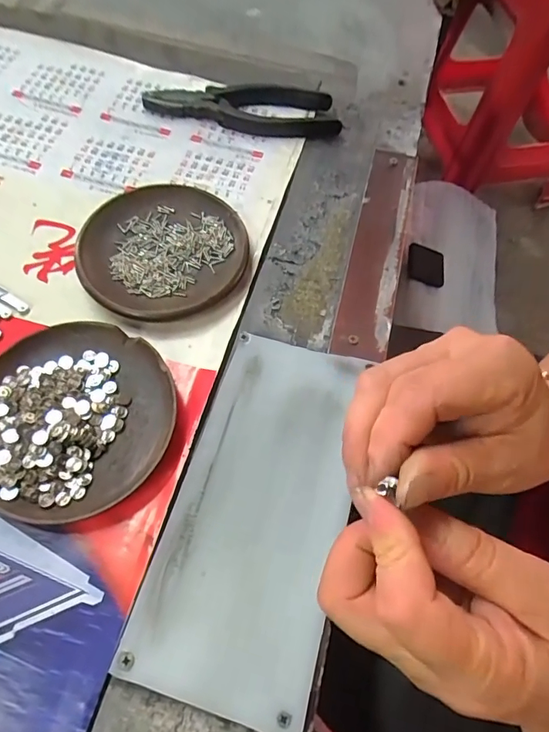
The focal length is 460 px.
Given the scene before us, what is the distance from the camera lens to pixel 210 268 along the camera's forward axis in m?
0.324

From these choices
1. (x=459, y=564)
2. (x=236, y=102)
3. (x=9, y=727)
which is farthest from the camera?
(x=236, y=102)

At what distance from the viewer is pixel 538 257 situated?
4.407ft

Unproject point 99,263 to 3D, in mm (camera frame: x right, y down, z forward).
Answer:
(-119, -70, 315)

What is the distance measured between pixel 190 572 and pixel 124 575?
3.6 cm

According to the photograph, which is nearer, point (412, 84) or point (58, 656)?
point (58, 656)

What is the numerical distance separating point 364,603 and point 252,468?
0.107m

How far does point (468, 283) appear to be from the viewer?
1.026 m

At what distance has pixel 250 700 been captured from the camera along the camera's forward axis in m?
0.216

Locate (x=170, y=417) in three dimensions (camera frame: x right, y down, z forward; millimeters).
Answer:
(-60, 30, 267)

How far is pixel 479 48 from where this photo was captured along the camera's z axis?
1.216 m

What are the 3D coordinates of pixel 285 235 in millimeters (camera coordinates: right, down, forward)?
(8, -99, 350)

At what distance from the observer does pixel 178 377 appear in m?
0.294

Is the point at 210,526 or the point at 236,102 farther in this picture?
the point at 236,102

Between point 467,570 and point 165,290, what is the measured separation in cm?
23.9

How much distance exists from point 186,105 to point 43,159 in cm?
12.6

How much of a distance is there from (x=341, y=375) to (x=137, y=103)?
310 mm

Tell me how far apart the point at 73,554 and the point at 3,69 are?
17.07 inches

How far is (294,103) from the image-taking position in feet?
1.354

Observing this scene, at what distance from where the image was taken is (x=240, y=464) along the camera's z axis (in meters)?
0.263

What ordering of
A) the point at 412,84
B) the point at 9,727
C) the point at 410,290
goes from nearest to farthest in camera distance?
the point at 9,727, the point at 412,84, the point at 410,290

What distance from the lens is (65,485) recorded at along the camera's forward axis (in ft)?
0.821

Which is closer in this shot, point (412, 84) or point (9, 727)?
point (9, 727)
